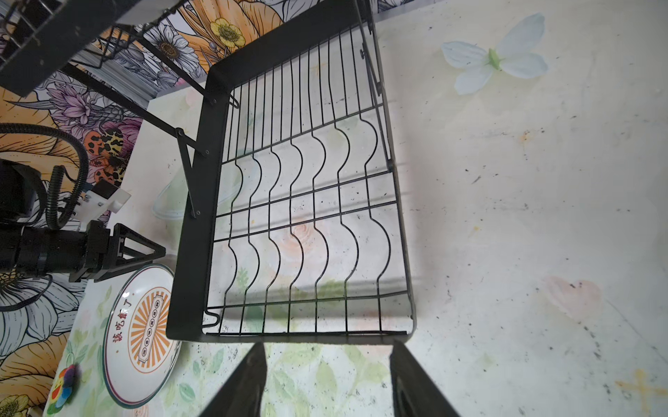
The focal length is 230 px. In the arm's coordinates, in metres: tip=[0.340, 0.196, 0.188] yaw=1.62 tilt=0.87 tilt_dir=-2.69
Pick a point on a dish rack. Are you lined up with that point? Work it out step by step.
Dish rack: at (293, 259)
Spot straight below the gripper: (396, 321)
Gap right in the picture ≈ -0.124 m
Gap up in the picture ≈ 0.068 m
Picture right, in the arm's axes = (cos(yaw), sin(yaw)) = (cos(1.62), sin(1.62)) = (-0.049, 0.999)
Picture up, in the arm's axes = (-sin(yaw), cos(yaw)) = (-0.999, -0.049)
Move = gap right × picture right + gap up × picture up = -0.124 × (-0.049, 0.999) + 0.068 × (-0.999, -0.049) = (-0.062, -0.127) m
Target = tip + move = (0.340, 0.196) + (-0.062, -0.127) = (0.278, 0.069) m
Length of the move = √((-0.062)² + (-0.127)²) = 0.141 m
Lined up (within 0.02 m)? 0.141 ≥ 0.02, so no
